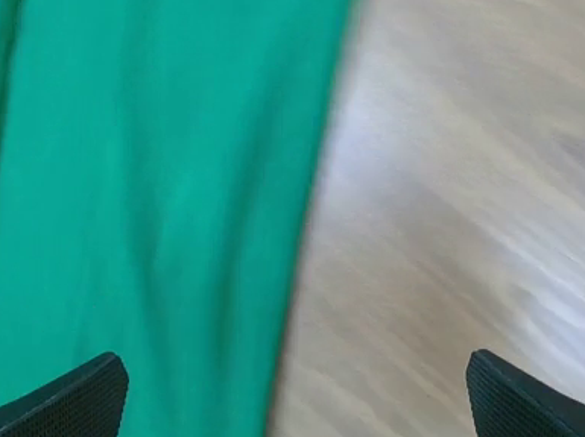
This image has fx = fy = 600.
How close are the fingertips to the t-shirt at x=99, y=147, distance-wise in centimeters? Tell me briefly. Answer: Around 18.4 centimetres to the t-shirt at x=99, y=147.
